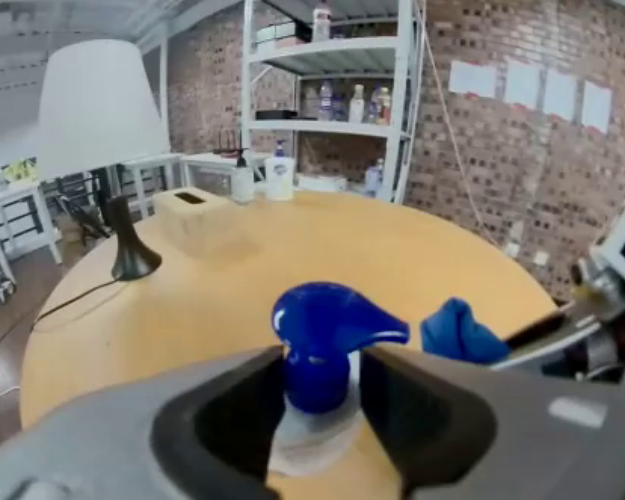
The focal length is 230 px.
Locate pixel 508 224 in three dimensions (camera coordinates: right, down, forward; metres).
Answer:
(1.330, -0.156, 1.259)

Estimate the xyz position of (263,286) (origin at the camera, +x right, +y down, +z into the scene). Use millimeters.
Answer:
(-76, 57, 348)

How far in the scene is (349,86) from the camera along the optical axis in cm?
140.2

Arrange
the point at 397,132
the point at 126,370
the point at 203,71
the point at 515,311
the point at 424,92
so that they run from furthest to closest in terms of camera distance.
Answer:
the point at 203,71 > the point at 424,92 > the point at 397,132 > the point at 515,311 > the point at 126,370

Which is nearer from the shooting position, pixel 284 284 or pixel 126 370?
pixel 126 370

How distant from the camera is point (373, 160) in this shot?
1557mm

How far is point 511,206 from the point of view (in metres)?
1.207

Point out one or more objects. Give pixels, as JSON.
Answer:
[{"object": "shelf rack", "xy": [334, 80]}, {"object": "dispenser", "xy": [319, 352]}]

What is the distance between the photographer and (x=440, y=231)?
57.3 cm

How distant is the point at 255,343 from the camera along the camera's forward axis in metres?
0.254

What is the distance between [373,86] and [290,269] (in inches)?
61.08

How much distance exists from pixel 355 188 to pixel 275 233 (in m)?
1.054

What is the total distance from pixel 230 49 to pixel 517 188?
9.061 ft

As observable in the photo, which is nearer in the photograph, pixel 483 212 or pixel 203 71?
pixel 483 212

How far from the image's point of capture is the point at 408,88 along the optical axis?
120.4cm

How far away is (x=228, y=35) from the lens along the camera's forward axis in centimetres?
165.6

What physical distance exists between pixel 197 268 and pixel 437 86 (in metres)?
1.658

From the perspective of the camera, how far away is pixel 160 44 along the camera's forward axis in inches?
78.14
